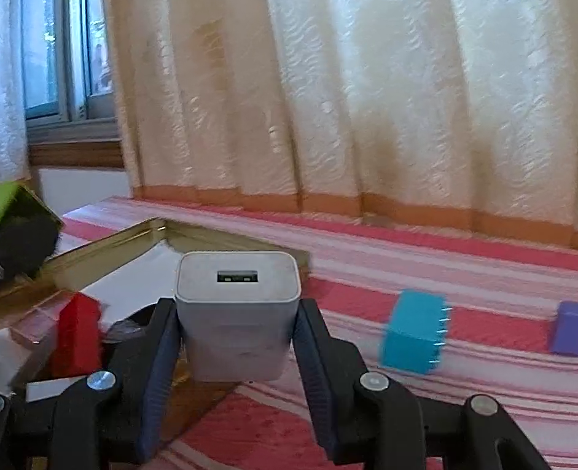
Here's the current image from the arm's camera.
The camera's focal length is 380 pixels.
The 3D distance between the spot at [34, 117] and the spot at [296, 303] comes to 1.15 m.
In the depth comparison of the spot at [448, 411] and the spot at [58, 35], the closer one is the spot at [448, 411].
Measured from the camera, the spot at [271, 58] is 0.47 m away.
As far as I can tell, the spot at [504, 32] is 0.35 m from the camera.
The estimated depth of the spot at [296, 303] from the camera is 0.11 m.
Measured from the camera, the spot at [246, 109] is 0.51 m away.
The distance from the camera to the spot at [34, 117] is 0.90 m.
A string stretched from the spot at [58, 35] to the spot at [246, 109] would measure 0.68 m.
